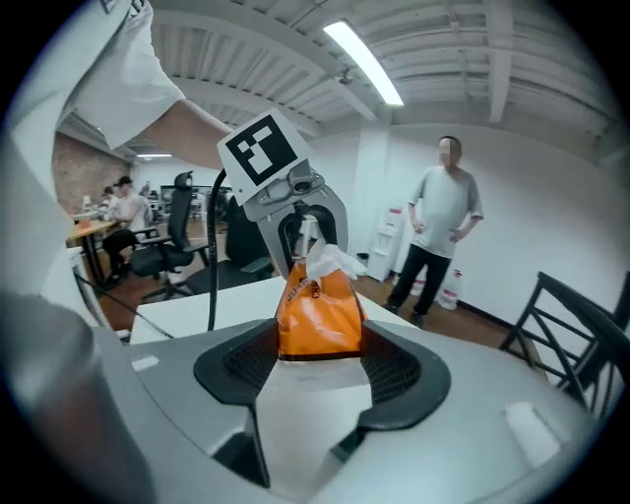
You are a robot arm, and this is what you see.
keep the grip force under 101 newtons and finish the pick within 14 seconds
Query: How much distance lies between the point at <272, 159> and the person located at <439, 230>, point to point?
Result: 145.4 centimetres.
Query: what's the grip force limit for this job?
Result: under 101 newtons
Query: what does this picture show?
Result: a fisheye view of a gripper holding an orange bag over a white table, with people around the room.
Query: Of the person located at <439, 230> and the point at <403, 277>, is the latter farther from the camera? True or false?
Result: True.
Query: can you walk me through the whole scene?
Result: a gripper with a black and white square marker on it is holding a shiny orange bag in an office-like room. someone in a light t-shirt stands watching with hands on hips, and an arm reaches in from the left. there are black chairs, tables and a few people sitting in the background.
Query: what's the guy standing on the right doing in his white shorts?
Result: he's wearing long black pants, not shorts
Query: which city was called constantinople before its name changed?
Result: istanbul, in modern turkey, used to be called constantinople.
